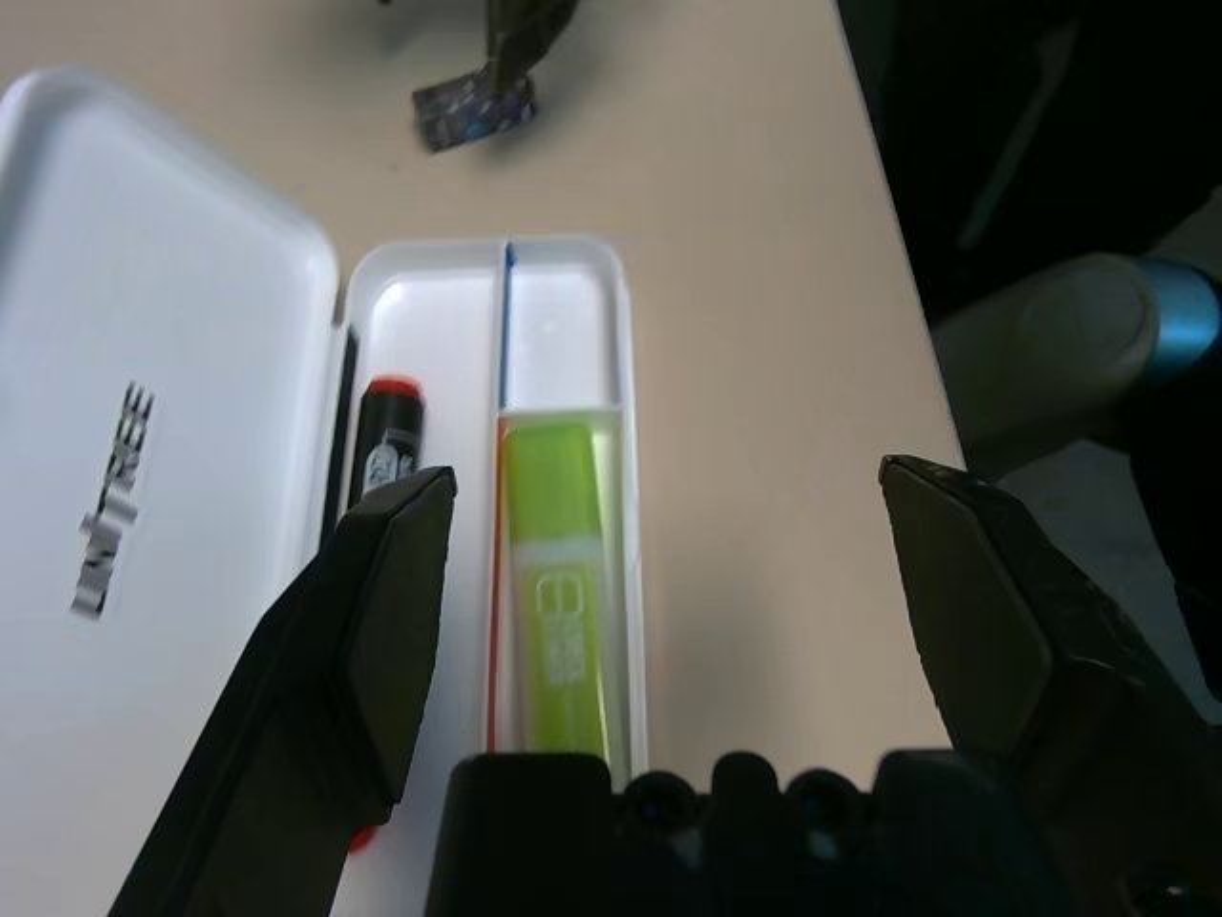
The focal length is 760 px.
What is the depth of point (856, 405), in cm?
22.6
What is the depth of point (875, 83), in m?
0.994
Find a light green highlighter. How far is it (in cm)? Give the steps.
Position in the image: (558, 554)
Edge pixels: (514, 595), (606, 590)
Apparent size = sqrt((606 - 514)^2 + (595 - 590)^2) = 92 px
True size: about 2.4 cm
Depth = focal length * true size / apparent size = 760 * 2.4 / 92 = 19.8 cm
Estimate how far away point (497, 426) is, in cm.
21.9
